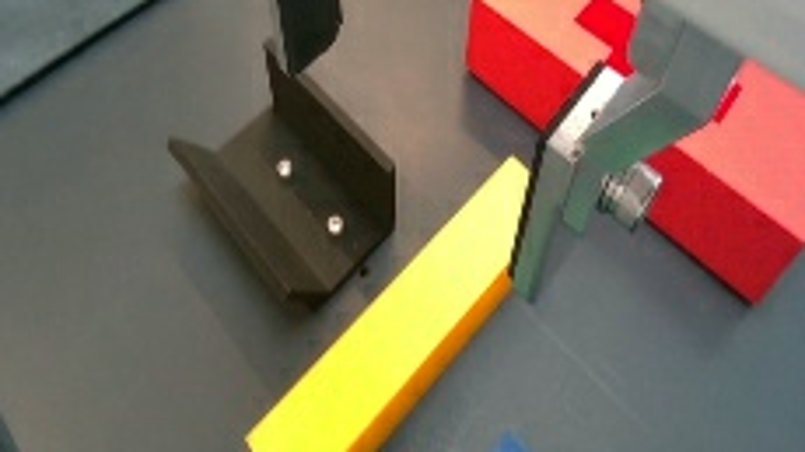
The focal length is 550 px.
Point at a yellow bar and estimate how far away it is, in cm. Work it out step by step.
Pixel: (316, 439)
Edges: (365, 310), (440, 373)
Size in the image = sqrt((440 - 365)^2 + (373 - 310)^2) = 98 px
Physical size ≈ 5.1 cm
Distance = focal length * physical size / size in the image = 550 * 5.1 / 98 = 28.6 cm
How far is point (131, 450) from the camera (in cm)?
29.8
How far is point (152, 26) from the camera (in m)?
0.447
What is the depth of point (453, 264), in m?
0.303
